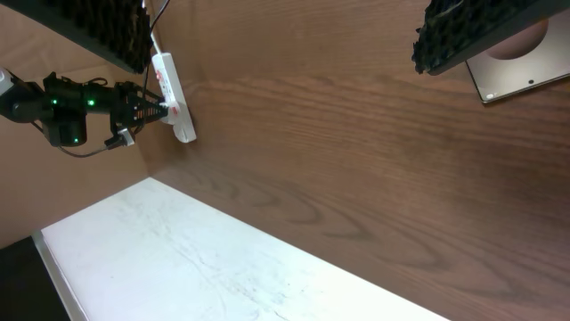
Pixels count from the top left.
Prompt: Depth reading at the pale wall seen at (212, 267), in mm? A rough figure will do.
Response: 610 mm from the camera.

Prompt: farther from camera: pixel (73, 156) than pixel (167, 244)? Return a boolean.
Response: true

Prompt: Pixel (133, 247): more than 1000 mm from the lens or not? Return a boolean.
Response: false

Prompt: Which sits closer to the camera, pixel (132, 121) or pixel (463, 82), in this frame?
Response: I'd say pixel (463, 82).

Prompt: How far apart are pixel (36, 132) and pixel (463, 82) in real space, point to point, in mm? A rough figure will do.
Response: It comes to 1034 mm.

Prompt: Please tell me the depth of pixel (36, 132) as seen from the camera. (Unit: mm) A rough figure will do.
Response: Somewhere near 822 mm.

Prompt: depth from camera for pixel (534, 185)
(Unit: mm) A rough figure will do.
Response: 280 mm.

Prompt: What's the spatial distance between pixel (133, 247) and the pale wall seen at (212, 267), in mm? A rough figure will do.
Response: Roughly 256 mm in a straight line.

